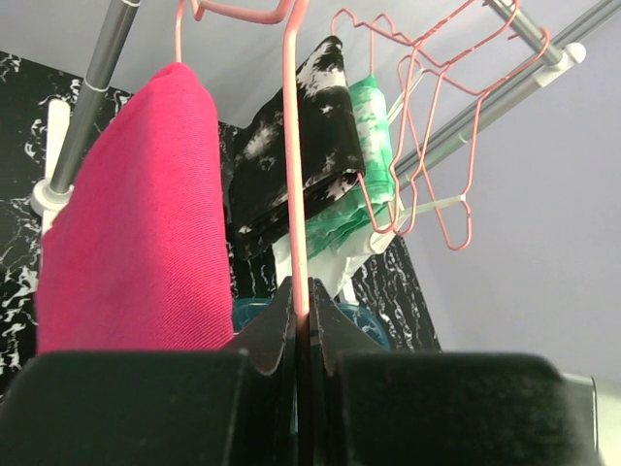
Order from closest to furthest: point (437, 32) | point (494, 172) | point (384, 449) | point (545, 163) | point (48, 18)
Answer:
point (384, 449) < point (48, 18) < point (437, 32) < point (545, 163) < point (494, 172)

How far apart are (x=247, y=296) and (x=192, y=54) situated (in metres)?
0.46

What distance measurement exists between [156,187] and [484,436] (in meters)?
0.21

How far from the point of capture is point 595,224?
767 millimetres

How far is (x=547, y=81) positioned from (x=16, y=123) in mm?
811

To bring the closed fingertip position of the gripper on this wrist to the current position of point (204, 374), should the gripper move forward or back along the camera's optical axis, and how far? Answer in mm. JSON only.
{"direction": "back", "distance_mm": 117}

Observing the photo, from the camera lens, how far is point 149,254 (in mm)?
191

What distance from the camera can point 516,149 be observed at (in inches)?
35.64

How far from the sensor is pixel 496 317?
2.934ft

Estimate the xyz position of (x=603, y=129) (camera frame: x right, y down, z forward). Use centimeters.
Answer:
(60.5, -22.2, 77.7)

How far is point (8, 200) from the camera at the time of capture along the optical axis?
1.740ft

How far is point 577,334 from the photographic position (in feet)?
2.51

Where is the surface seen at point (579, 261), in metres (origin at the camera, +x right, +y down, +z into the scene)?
(0.558, 0.052, 0.779)

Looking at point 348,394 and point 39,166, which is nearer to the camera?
point 348,394

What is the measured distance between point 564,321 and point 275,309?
0.89 meters

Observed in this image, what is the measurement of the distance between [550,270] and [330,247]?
0.50 metres

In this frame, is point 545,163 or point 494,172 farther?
point 494,172

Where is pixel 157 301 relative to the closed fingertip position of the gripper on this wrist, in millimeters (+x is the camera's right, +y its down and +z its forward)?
(-71, 11, 28)

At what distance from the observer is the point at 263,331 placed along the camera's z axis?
88 millimetres

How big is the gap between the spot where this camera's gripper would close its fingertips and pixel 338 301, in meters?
0.69

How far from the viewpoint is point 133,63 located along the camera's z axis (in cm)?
69.5

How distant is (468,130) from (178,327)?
60.9 centimetres

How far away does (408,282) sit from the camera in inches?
39.80

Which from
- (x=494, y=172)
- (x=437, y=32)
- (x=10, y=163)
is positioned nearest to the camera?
(x=10, y=163)

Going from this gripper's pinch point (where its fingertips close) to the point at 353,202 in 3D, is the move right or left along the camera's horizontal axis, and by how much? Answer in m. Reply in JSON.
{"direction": "right", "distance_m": 0.062}

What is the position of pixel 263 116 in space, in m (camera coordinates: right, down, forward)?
(-0.077, -0.190, 0.601)

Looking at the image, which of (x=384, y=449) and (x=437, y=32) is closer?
(x=384, y=449)
